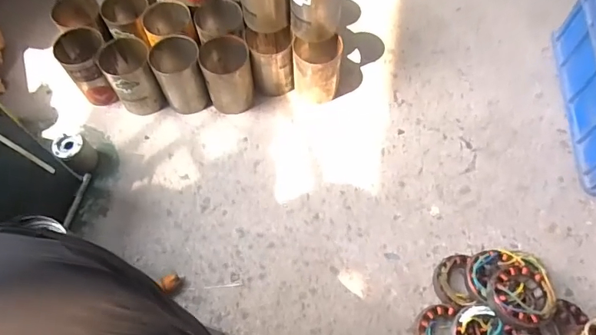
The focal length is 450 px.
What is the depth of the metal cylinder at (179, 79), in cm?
86.3
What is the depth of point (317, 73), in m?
0.831
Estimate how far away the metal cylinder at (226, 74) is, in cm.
86.3
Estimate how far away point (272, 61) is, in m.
0.844
